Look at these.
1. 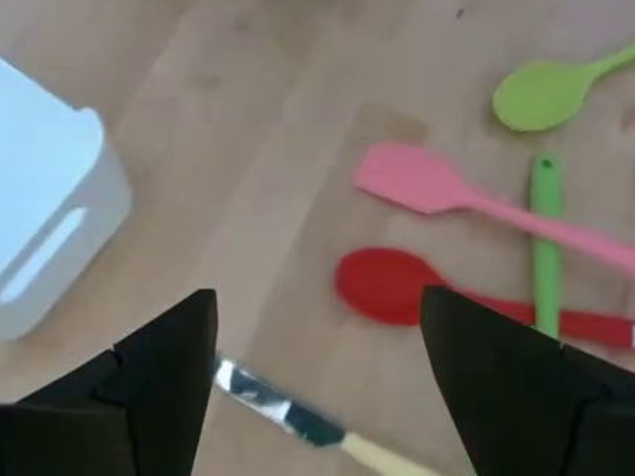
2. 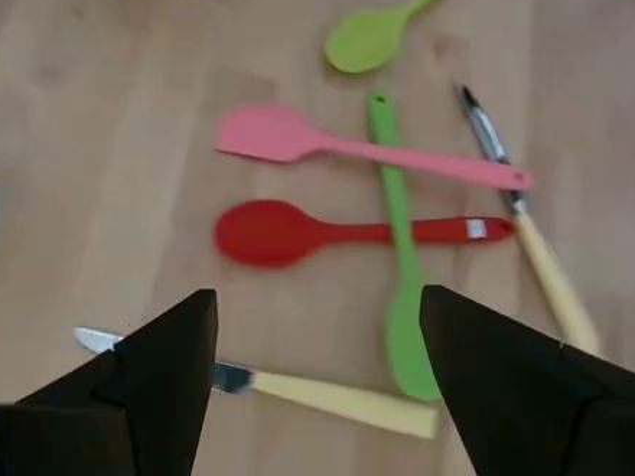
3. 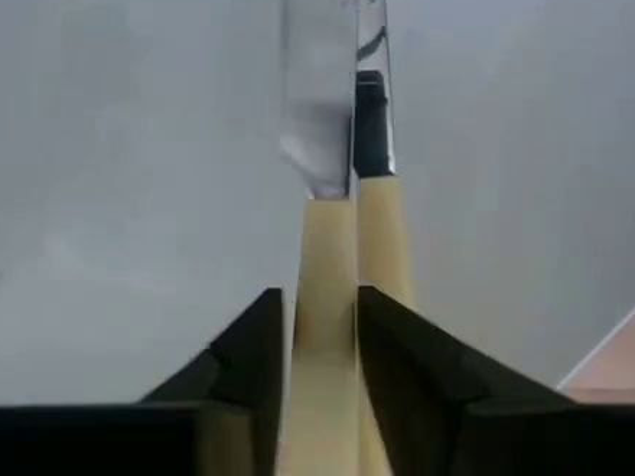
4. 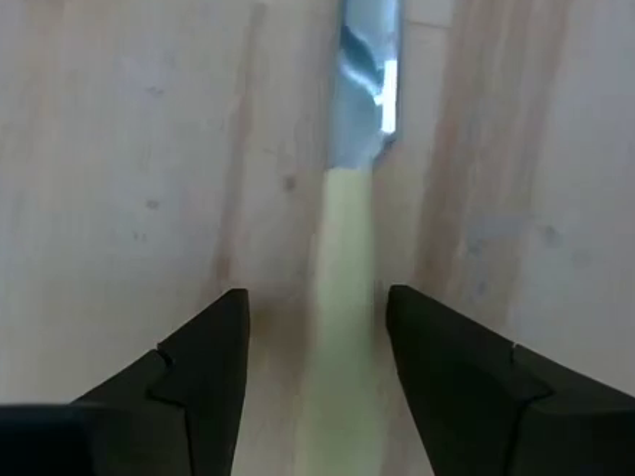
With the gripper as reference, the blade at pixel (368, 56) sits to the right.
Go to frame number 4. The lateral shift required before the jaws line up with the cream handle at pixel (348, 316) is 0.007 m right.
